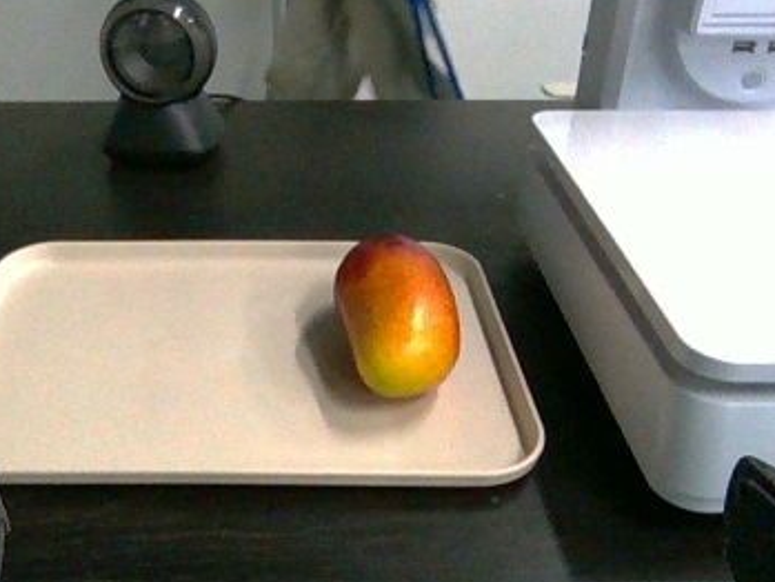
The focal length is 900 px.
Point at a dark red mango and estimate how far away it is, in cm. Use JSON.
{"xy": [394, 314], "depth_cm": 44.0}
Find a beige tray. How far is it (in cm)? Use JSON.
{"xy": [129, 369], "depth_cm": 48.5}
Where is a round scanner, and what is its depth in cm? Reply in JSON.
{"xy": [160, 76], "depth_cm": 71.1}
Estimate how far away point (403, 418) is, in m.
0.445
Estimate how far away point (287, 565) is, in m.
0.374
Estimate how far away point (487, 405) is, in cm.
45.3
